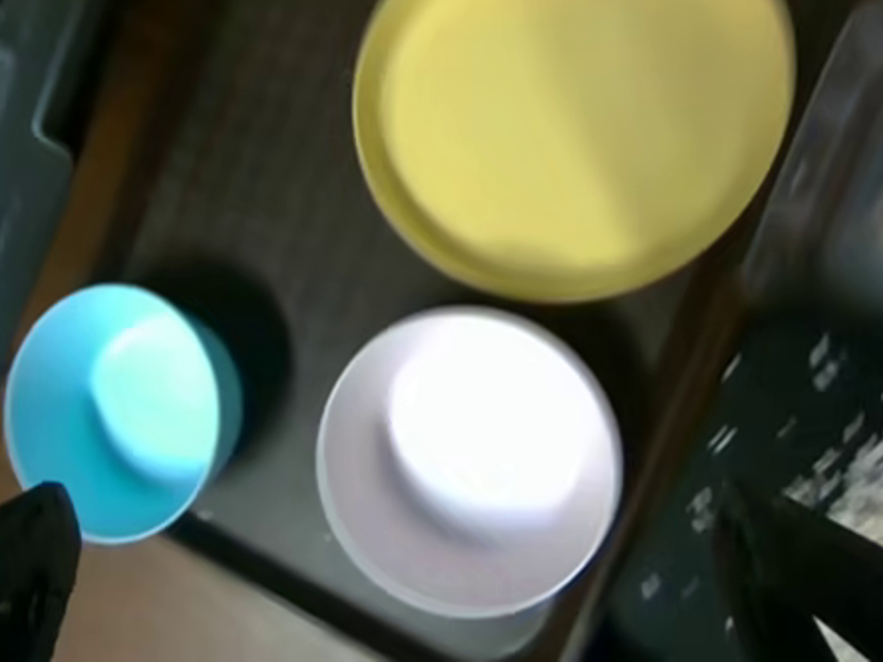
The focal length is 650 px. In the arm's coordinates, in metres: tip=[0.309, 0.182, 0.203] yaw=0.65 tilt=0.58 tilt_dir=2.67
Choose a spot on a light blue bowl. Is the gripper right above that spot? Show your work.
Light blue bowl: at (124, 384)
Where the gripper would land: (508, 418)
Offset right in the image ≈ -0.205 m
Offset up in the image ≈ 0.011 m
Image right, in the arm's axes = (cos(yaw), sin(yaw)) = (cos(0.65), sin(0.65)) = (0.796, 0.605)
Image up, in the arm's axes = (-sin(yaw), cos(yaw)) = (-0.605, 0.796)
Move = offset right * image right + offset up * image up = -0.205 * (0.796, 0.605) + 0.011 * (-0.605, 0.796) = (-0.170, -0.115) m
New position = tip + move = (0.309, 0.182) + (-0.170, -0.115) = (0.139, 0.067) m
Length of the move = sqrt((-0.170)^2 + (-0.115)^2) = 0.205 m
Lined up (within 0.02 m)? 0.205 >= 0.02, so no
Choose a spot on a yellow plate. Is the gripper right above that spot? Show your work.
Yellow plate: at (575, 86)
Where the gripper would land: (508, 418)
Offset right in the image ≈ 0.032 m
Offset up in the image ≈ 0.153 m
Image right, in the arm's axes = (cos(yaw), sin(yaw)) = (cos(0.65), sin(0.65)) = (0.796, 0.605)
Image up, in the arm's axes = (-sin(yaw), cos(yaw)) = (-0.605, 0.796)
Move = offset right * image right + offset up * image up = 0.032 * (0.796, 0.605) + 0.153 * (-0.605, 0.796) = (-0.067, 0.141) m
New position = tip + move = (0.309, 0.182) + (-0.067, 0.141) = (0.242, 0.323) m
Length of the move = sqrt((-0.067)^2 + 0.141^2) = 0.156 m
Lined up (within 0.02 m)? 0.156 >= 0.02, so no
